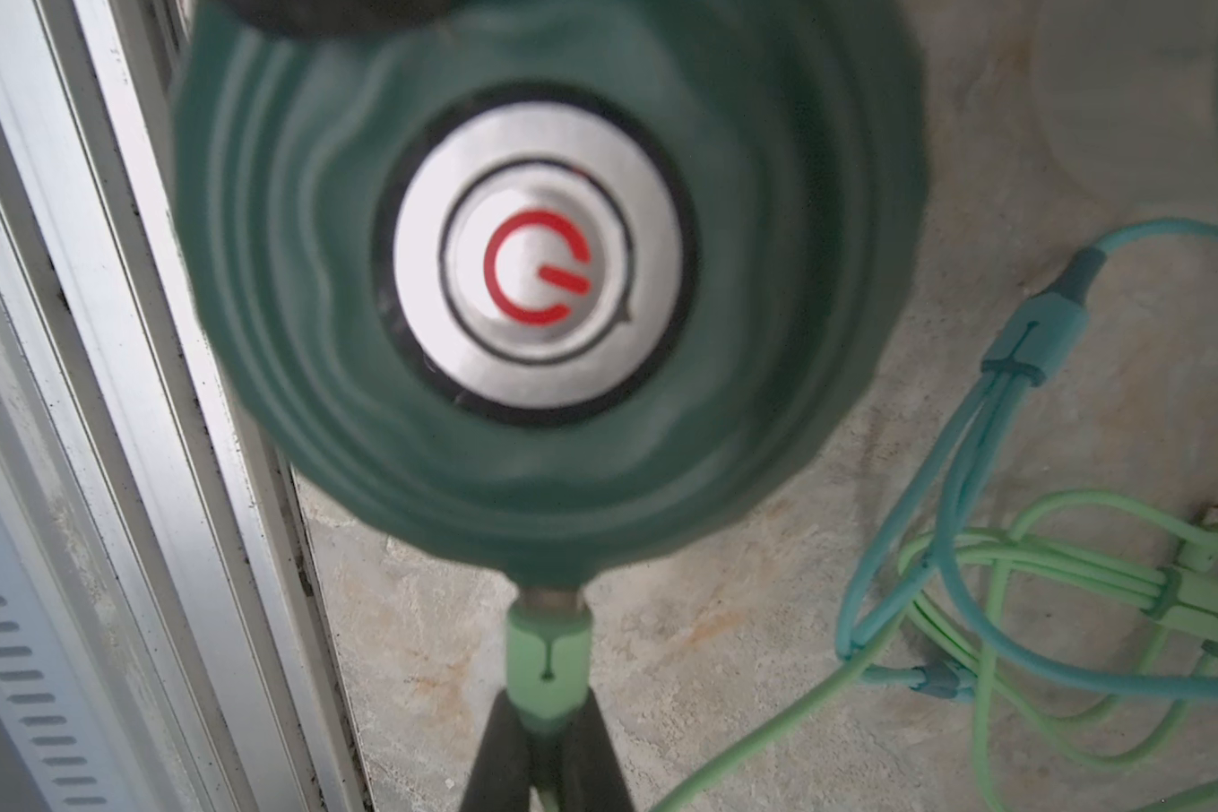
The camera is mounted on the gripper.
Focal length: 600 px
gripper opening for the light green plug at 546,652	1 centimeter
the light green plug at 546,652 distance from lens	8 centimeters
